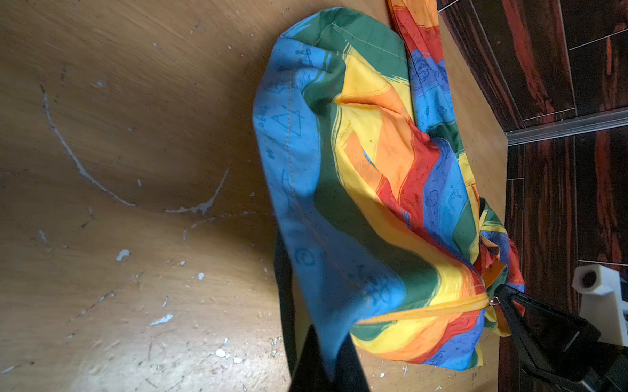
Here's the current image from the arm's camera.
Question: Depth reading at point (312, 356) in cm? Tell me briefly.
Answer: Looks like 6.4 cm.

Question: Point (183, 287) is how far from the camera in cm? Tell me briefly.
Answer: Approximately 16.1 cm.

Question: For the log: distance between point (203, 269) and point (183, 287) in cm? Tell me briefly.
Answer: About 1.6 cm.

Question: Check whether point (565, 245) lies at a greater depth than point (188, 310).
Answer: yes

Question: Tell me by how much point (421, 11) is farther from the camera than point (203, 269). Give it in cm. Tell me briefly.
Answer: 19.1 cm behind.

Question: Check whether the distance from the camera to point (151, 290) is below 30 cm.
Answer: yes

